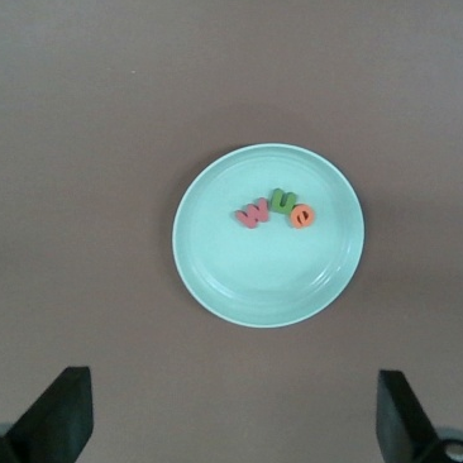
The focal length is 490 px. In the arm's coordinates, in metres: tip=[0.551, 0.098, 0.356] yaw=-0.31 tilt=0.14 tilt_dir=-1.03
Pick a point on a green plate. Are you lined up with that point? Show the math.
Green plate: pixel (243, 277)
Where the gripper would land: (221, 191)
Offset right in the image ≈ 0.022 m
Offset up in the image ≈ -0.097 m
Image right, in the arm's axes = (cos(yaw), sin(yaw)) = (cos(-0.31), sin(-0.31)) = (0.952, -0.305)
Image up, in the arm's axes = (-sin(yaw), cos(yaw)) = (0.305, 0.952)
Move = offset right * image right + offset up * image up = 0.022 * (0.952, -0.305) + (-0.097) * (0.305, 0.952) = (-0.009, -0.099) m
Goal = tip + move = (0.551, 0.098) + (-0.009, -0.099) = (0.542, -0.001) m
Length of the move = sqrt((-0.009)^2 + (-0.099)^2) = 0.099 m
Lined up (within 0.02 m)? 0.099 >= 0.02, so no
